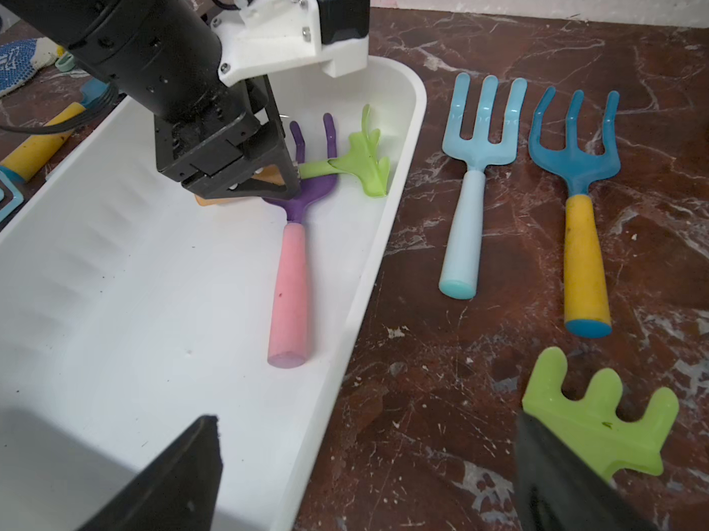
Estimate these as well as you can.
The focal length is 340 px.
Prompt: Which is closest to the pincers, the light-blue hand fork at (471,176) or the purple hand rake at (291,272)?
Response: purple hand rake

Prompt: Please say if the blue hand fork at (581,244) is on the left or right of the tool.
Response: right

Prompt: How far ahead of the fingertips is the blue hand fork at (581,244), measured along the gripper's pointing direction in metres?
Response: 0.151

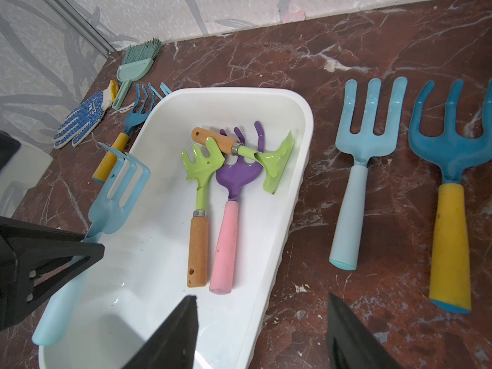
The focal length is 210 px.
Prompt: Please say if the pink handle at (226,224) is on the left or right of the tool.
Response: left

Prompt: How far ahead of the fingertips is the pink handle at (226,224), measured along the gripper's pointing direction in metres?
Response: 0.148

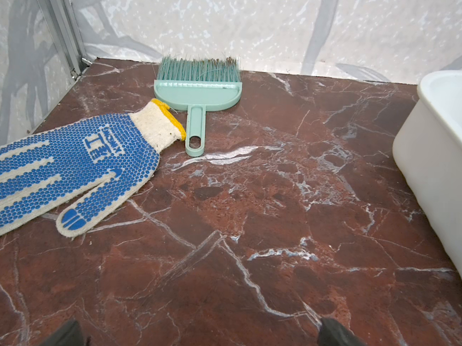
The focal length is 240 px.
Prompt: Please say if the box at (456,191) is on the left or right of the tool.
Response: right

Prompt: How far ahead of the fingertips is the box at (456,191), measured along the gripper's pointing direction in metres?
Response: 0.093

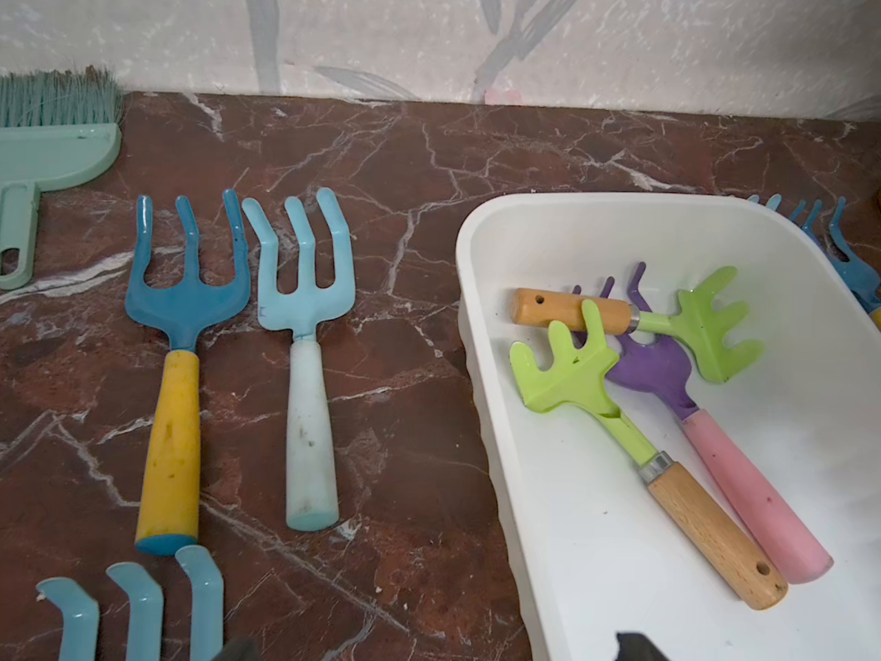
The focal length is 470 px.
Prompt: Please say if the pale blue rake at (308,385) is on the left or right of the tool.
Response: left

Prompt: How far ahead of the fingertips is the yellow handle at (175,385), measured along the gripper's pointing direction in metres?
Response: 0.159

